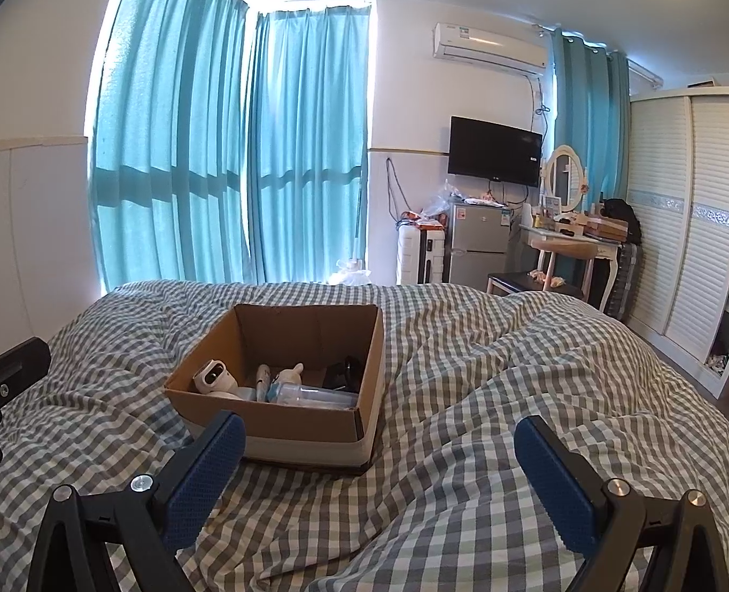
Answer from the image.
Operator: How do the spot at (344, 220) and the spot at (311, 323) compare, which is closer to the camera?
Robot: The spot at (311, 323), by the look of it.
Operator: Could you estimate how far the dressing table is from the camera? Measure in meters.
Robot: About 1.94 metres from the camera.
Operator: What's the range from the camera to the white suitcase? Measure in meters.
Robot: I'd estimate 2.05 metres.
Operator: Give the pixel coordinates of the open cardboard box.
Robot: (295, 427)
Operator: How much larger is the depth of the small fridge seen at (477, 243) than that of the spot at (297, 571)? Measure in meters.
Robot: 1.84 metres more distance.
